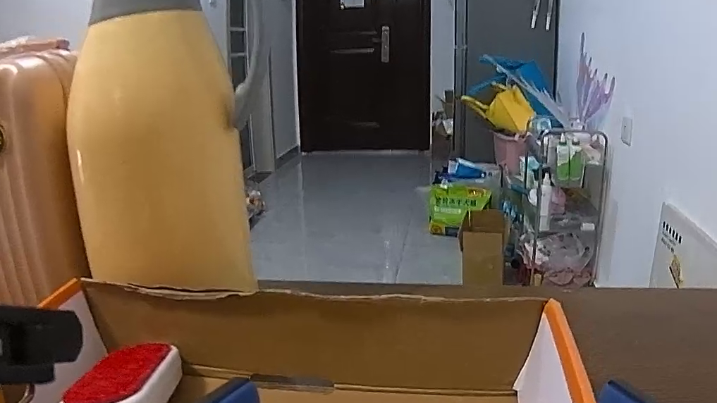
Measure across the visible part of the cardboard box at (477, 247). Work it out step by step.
Actual size ~ 16.7 cm
Edges: (461, 247), (504, 247)
Apparent size = 504 - 461 = 43 px
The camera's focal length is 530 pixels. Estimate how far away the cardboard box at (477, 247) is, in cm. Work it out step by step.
Depth = focal length * actual size / apparent size = 530 * 16.7 / 43 = 205.8 cm
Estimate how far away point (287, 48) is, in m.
4.145
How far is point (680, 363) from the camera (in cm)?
35.5
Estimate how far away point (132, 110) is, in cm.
30.3
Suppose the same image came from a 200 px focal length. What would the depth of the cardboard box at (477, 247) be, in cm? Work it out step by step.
Depth = focal length * actual size / apparent size = 200 * 16.7 / 43 = 77.7 cm
